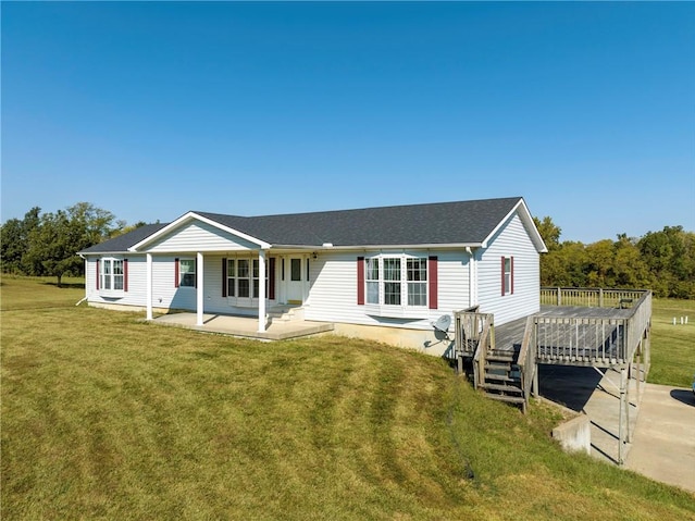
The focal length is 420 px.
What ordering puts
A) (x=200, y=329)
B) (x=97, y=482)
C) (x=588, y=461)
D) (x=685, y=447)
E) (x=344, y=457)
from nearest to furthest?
(x=97, y=482), (x=344, y=457), (x=588, y=461), (x=685, y=447), (x=200, y=329)

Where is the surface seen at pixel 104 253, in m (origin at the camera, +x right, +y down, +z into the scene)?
(-13.17, -0.35, 22.83)

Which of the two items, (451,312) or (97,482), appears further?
(451,312)

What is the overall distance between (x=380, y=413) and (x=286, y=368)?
3.10 meters

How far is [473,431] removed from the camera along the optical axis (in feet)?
27.4

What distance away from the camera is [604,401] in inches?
512

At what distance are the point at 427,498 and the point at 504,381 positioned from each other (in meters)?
5.10

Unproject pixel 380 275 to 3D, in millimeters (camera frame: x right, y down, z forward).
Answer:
(1101, 515, 14170)

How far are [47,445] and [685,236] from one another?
67.3 m

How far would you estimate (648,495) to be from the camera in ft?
24.3

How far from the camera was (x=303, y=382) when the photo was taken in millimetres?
10001

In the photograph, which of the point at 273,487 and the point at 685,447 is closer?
the point at 273,487

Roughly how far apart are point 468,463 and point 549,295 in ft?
60.0

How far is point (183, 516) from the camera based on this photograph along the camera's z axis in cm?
534

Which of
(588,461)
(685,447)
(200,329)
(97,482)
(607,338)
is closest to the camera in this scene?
(97,482)

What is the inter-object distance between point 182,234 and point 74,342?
196 inches

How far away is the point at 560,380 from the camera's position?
49.1ft

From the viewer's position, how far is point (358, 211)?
765 inches

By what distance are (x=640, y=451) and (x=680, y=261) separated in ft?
139

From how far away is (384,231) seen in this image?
15389mm

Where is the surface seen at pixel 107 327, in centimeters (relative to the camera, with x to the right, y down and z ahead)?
(-904, 254, 1582)

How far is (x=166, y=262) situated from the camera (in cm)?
2057

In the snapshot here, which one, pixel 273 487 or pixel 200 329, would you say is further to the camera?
pixel 200 329
